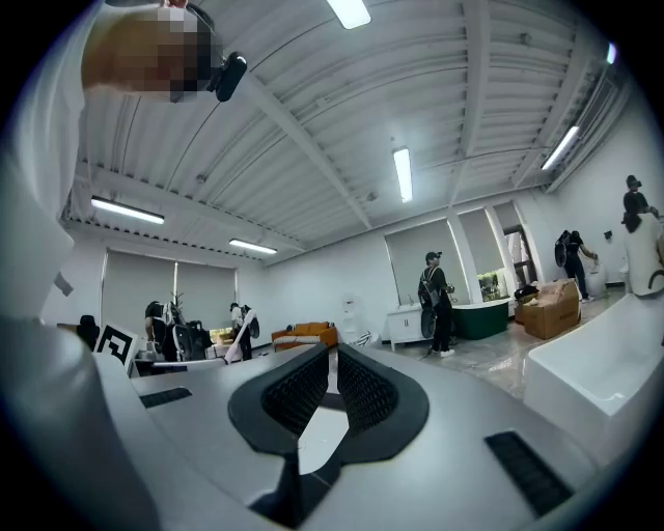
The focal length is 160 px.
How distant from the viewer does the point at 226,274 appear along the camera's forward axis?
4.098m

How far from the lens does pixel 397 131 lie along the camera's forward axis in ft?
4.673

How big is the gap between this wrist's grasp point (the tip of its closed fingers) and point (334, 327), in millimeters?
3936

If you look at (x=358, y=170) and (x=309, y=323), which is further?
(x=309, y=323)

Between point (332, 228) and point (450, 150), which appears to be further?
point (332, 228)

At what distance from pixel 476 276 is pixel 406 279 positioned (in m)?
1.514

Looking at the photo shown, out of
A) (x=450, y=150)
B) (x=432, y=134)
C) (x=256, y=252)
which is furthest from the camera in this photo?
(x=256, y=252)

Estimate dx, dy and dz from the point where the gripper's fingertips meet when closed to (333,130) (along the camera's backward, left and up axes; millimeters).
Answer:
(-1270, 5, 1524)

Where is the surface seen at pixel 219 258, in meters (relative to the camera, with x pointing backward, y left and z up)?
(-3.825, 3.235, 0.215)

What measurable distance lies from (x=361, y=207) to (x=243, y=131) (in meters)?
2.372

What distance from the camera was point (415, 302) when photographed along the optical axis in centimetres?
313.4

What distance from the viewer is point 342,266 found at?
392.5cm

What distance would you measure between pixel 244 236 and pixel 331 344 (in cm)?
323.5

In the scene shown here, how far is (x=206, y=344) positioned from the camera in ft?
9.264

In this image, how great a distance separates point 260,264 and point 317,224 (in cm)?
283.6

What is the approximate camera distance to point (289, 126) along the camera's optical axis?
3.690 feet

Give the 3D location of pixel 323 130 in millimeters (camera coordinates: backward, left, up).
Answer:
(-1362, 122, 1458)

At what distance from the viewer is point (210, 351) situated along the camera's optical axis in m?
2.924

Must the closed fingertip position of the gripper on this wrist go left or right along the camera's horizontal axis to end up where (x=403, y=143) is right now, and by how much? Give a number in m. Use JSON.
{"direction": "right", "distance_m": 0.878}

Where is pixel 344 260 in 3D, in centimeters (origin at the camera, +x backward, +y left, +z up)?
(-392.3, -26.1, 13.9)

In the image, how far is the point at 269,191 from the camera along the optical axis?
2130 millimetres

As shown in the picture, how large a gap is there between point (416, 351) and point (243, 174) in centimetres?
383.4

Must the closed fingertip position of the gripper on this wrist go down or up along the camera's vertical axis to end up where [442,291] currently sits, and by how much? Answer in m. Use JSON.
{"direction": "down", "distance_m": 0.329}

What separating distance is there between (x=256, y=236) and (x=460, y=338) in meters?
4.541

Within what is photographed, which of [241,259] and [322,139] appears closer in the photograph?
[322,139]

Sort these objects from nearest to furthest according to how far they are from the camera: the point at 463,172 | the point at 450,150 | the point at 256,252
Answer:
the point at 450,150, the point at 463,172, the point at 256,252

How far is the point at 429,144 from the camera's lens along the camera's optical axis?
5.229 feet
